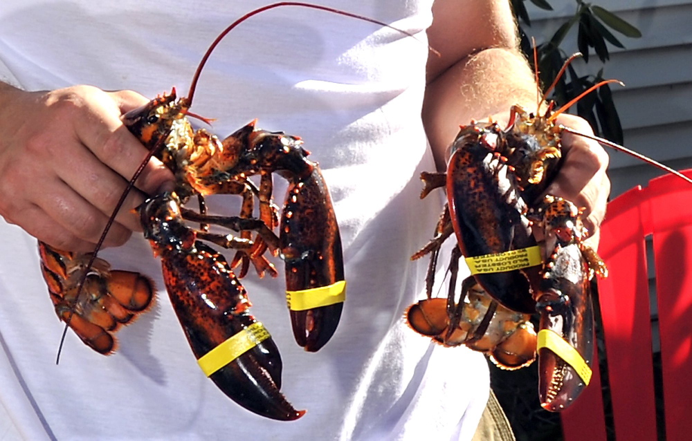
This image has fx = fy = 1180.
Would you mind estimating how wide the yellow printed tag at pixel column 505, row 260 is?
0.6 in
